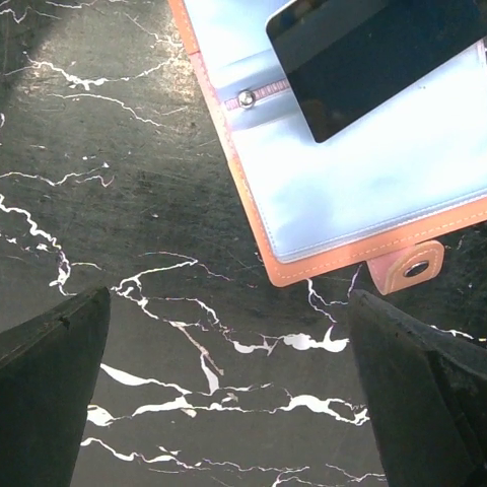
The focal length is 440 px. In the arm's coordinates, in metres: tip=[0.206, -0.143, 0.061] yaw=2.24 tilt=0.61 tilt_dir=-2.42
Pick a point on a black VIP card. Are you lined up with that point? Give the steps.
Black VIP card: pixel (358, 48)
Going straight down, the gripper lands at: (230, 259)
Gap right in the picture: about 0.041 m
Gap up in the picture: about 0.081 m
Picture right, in the arm's axes = (cos(yaw), sin(yaw)) = (cos(2.24), sin(2.24)) = (-0.620, 0.784)
Picture up, in the arm's axes = (-sin(yaw), cos(yaw)) = (-0.784, -0.620)
Move = gap right * picture right + gap up * picture up = 0.041 * (-0.620, 0.784) + 0.081 * (-0.784, -0.620) = (-0.089, -0.018) m
Target = tip + move = (0.206, -0.143) + (-0.089, -0.018) = (0.117, -0.161) m
Length of the move = sqrt((-0.089)^2 + (-0.018)^2) = 0.091 m
Lined up (within 0.02 m)? 0.091 >= 0.02, so no
